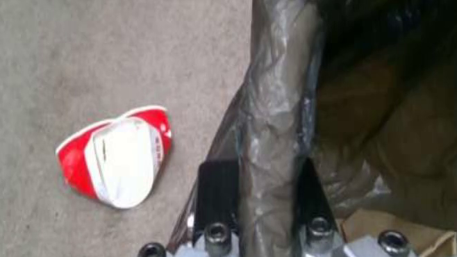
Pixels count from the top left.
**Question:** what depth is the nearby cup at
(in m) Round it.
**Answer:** 0.46 m

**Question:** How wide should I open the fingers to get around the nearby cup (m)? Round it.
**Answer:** 0.14 m

